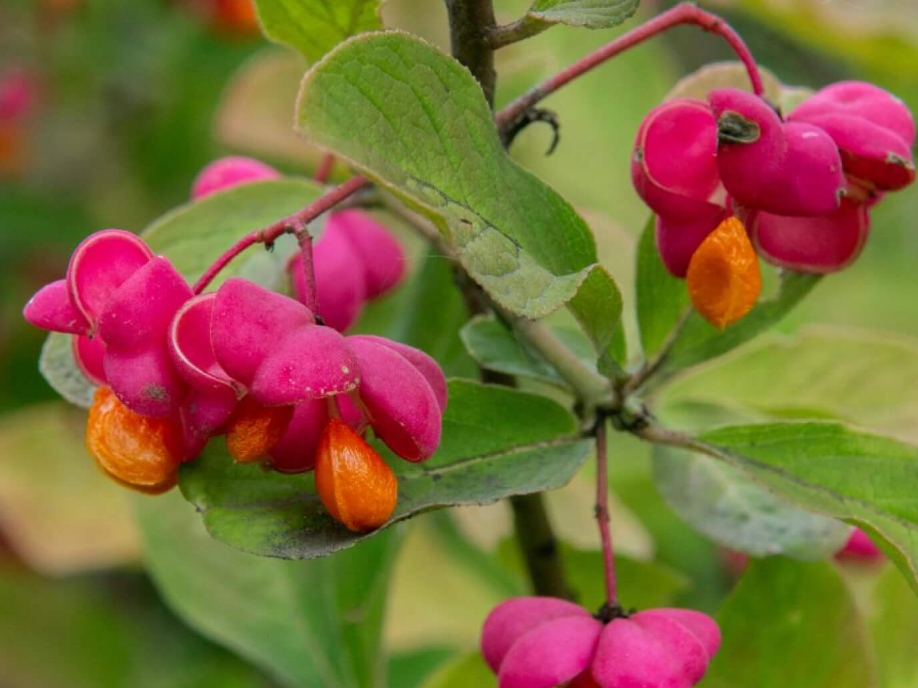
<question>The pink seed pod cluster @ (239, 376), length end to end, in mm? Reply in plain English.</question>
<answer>The longest visible dimension of the pink seed pod cluster @ (239, 376) is 27mm.</answer>
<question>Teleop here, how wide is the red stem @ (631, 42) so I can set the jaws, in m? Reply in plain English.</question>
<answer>The span of the red stem @ (631, 42) from edge to edge is 0.001m.</answer>
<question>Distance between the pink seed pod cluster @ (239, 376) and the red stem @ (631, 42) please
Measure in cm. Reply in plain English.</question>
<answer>Measured in 3D, the distance from the pink seed pod cluster @ (239, 376) to the red stem @ (631, 42) is 3.3cm.</answer>
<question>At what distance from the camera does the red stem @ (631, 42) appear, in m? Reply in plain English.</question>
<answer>The estimated depth of the red stem @ (631, 42) from the camera is 0.148m.</answer>
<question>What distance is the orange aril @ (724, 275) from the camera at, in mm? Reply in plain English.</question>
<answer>The z-distance from the camera to the orange aril @ (724, 275) is 152mm.</answer>
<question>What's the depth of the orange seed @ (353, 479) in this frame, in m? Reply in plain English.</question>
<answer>The distance between the lens and the orange seed @ (353, 479) is 0.143m.</answer>
